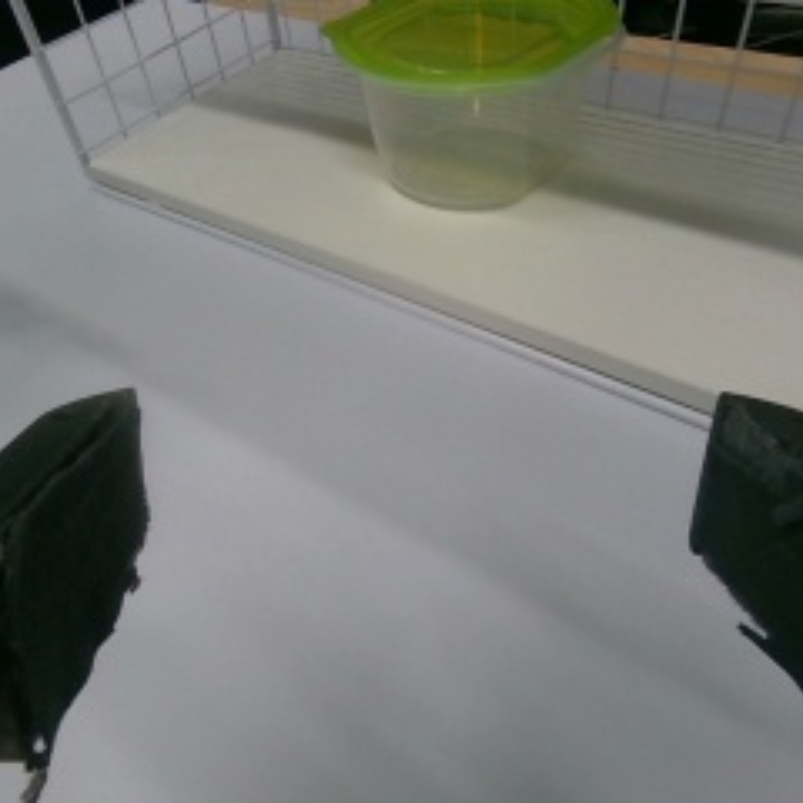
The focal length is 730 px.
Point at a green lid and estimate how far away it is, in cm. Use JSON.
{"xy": [443, 41], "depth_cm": 27.6}
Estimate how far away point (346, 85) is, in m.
0.398
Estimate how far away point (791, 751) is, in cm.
16.1
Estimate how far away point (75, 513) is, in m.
0.075
